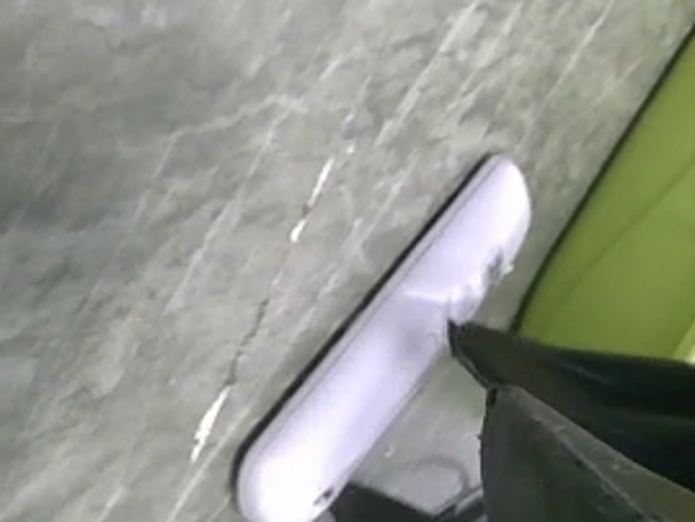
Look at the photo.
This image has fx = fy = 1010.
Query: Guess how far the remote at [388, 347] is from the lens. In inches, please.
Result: approx. 11.9 inches
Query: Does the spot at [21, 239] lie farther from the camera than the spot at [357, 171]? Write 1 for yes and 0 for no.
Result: 0
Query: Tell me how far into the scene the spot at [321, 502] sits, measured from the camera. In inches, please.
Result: approx. 11.7 inches
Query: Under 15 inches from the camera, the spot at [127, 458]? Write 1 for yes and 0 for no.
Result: 1
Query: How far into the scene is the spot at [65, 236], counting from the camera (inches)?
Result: approx. 6.7 inches
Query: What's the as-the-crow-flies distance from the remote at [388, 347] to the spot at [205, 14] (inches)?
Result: approx. 5.9 inches
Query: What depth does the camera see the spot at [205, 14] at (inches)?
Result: approx. 6.9 inches
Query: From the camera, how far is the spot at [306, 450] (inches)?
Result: approx. 11.2 inches
